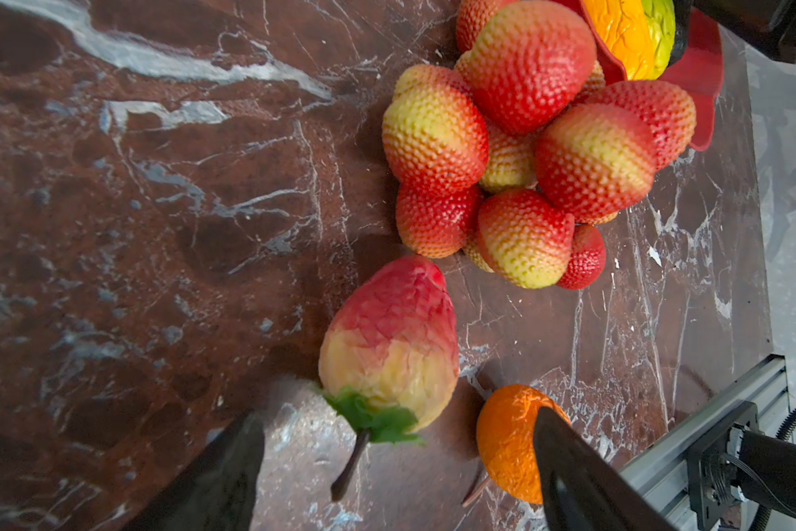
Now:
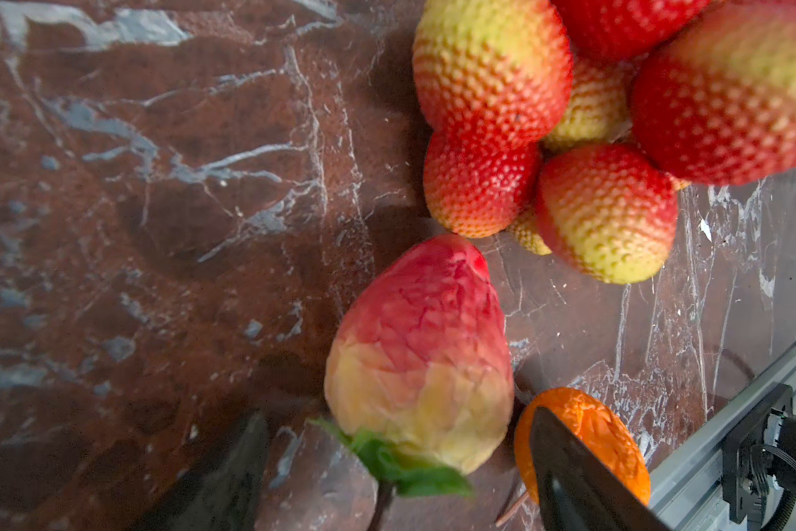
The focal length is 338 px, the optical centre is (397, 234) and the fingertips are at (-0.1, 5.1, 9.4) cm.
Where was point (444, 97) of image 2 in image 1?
[401, 160]
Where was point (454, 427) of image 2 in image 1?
[409, 386]
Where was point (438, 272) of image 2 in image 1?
[402, 280]
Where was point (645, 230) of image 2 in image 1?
[543, 249]
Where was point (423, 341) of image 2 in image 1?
[388, 326]
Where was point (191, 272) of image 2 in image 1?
[223, 281]
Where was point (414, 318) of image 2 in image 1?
[383, 311]
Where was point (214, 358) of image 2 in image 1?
[237, 346]
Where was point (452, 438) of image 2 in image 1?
[408, 394]
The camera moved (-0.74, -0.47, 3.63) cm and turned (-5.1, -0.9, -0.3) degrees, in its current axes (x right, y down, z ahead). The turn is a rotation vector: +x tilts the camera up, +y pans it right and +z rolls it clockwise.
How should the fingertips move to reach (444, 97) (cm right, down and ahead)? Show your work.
Same point in image 1: (401, 160)
Lens distortion: small
Without the rotation = (401, 160) rotated by (5.1, 0.9, 0.3) degrees = (407, 128)
Disparity in x = 407 - 444 = -37 px
Pixels from centre = 407 - 397 = 10 px
Depth = (focal length * move right - pixels from centre * move ahead) / disparity = (338 * (-0.74) - 10 * 3.63) / (-37) = (-250.12 - 36.3) / (-37) = -286.42 / (-37) = 7.7 cm
Right of the camera ~ 1.1 cm
Down from the camera ~ -2.9 cm
Offset = (right, down, depth) - fingertips = (1.1, -2.9, 7.7) - (-0.1, 5.1, 9.4) = (1.2, -8.0, -1.7) cm
Between the fingers? no
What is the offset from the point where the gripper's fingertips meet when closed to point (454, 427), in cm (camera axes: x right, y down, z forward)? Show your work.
Same point in image 1: (409, 386)
Lens distortion: small
Without the rotation = (409, 386) rotated by (5.1, 0.9, 0.3) degrees = (413, 351)
Disparity in y = 351 - 427 = -76 px
Pixels from centre = 351 - 234 = 117 px
Depth = (focal length * move down - pixels from centre * move ahead) / disparity = (338 * (-0.47) - 117 * 3.63) / (-76) = (-158.86 - 424.71) / (-76) = -583.57 / (-76) = 7.7 cm
Right of the camera ~ 1.3 cm
Down from the camera ~ 4.1 cm
Offset = (right, down, depth) - fingertips = (1.3, 4.1, 7.7) - (-0.1, 5.1, 9.4) = (1.4, -1.0, -1.7) cm
Between the fingers? maybe
